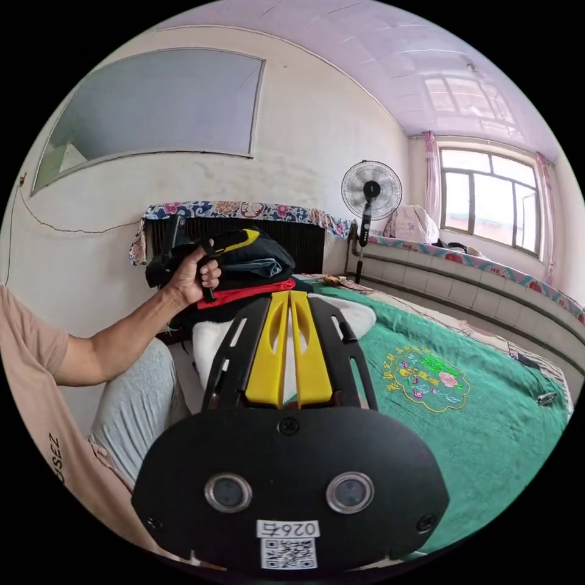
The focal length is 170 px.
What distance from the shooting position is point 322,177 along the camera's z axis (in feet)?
4.28

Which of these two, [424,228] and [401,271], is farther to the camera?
[424,228]

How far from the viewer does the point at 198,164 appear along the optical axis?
763mm

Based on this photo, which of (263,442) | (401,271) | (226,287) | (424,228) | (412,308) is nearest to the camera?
(263,442)

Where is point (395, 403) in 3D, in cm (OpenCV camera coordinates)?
(22.1, 23.4, 28.7)

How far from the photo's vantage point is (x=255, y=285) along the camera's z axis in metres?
0.55

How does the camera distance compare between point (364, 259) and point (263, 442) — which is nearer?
point (263, 442)

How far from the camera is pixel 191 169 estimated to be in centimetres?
75.4

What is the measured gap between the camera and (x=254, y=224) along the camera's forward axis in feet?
3.31

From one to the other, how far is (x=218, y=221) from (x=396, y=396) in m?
1.09

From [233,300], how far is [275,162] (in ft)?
3.68

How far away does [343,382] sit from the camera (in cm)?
6.3

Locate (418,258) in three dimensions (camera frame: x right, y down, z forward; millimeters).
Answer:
(1071, -310, 1217)

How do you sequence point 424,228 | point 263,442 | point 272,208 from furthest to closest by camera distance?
point 424,228 → point 272,208 → point 263,442

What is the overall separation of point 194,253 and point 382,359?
505 millimetres

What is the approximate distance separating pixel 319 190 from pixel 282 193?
38.2cm

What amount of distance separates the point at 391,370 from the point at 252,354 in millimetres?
439

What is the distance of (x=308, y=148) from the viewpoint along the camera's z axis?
1128 millimetres

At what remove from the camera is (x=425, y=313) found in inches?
28.75

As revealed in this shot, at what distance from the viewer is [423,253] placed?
1.17 metres

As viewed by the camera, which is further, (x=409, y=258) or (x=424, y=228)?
(x=424, y=228)

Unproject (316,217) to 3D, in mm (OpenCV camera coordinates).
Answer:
(181, -613, 1265)

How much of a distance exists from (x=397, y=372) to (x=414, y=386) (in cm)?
5.8
